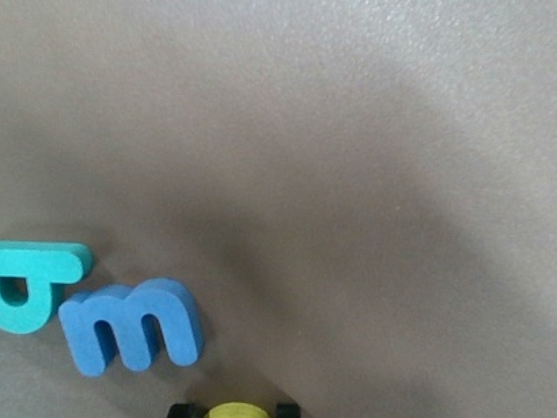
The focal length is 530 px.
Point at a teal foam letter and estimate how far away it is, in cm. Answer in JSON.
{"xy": [46, 265], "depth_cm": 14.0}
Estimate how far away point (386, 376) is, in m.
0.15
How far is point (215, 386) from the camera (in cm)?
15.6
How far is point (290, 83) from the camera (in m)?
0.13
